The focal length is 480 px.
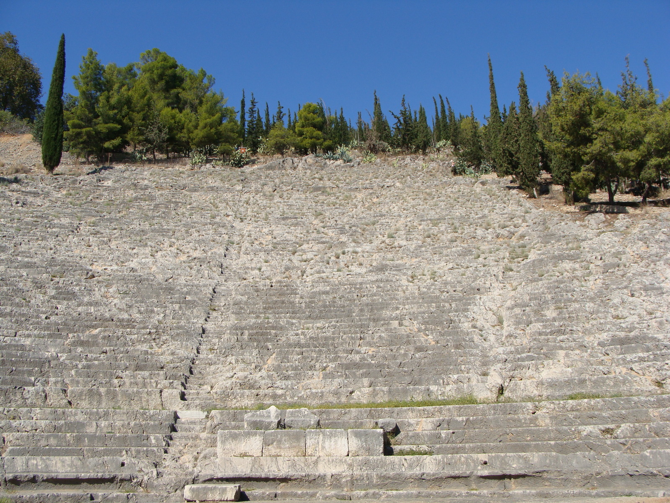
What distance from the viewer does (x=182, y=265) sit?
1519cm

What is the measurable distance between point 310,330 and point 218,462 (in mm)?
4517

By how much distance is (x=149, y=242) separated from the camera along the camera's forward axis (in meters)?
16.6

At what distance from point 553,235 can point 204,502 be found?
1315 cm

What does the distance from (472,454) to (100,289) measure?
35.3 ft

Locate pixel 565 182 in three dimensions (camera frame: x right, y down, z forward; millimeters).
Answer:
(9046, -2724, 18750)

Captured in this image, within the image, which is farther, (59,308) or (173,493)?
(59,308)

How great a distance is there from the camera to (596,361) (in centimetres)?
986

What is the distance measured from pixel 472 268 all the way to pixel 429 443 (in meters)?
7.20

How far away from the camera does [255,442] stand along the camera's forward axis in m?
8.24

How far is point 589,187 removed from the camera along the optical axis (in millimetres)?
17219

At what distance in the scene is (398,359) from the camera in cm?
1088

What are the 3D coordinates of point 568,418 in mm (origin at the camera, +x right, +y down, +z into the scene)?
(4168, 2987, 8516)

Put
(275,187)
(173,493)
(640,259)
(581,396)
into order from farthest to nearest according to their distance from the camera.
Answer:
(275,187)
(640,259)
(581,396)
(173,493)

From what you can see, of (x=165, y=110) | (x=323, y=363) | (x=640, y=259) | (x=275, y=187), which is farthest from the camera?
(x=165, y=110)

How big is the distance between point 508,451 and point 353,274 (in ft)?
25.2

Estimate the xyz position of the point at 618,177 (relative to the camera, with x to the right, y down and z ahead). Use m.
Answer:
(10.09, -2.65, 16.98)

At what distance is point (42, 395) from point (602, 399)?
10770 millimetres

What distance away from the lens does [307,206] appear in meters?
20.5

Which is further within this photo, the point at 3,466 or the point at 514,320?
the point at 514,320

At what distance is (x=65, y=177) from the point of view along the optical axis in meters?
21.7

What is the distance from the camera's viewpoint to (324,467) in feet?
26.1

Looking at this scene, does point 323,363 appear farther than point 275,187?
No
